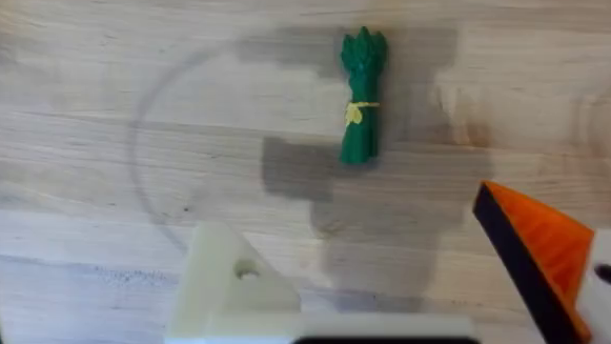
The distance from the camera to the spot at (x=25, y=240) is 35 cm.
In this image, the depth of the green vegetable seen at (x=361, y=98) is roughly 29 cm.
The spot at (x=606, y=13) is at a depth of 29 cm.
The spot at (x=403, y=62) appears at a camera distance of 30 cm.
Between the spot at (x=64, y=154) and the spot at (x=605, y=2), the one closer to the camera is the spot at (x=605, y=2).
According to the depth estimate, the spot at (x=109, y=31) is 31 cm from the camera.
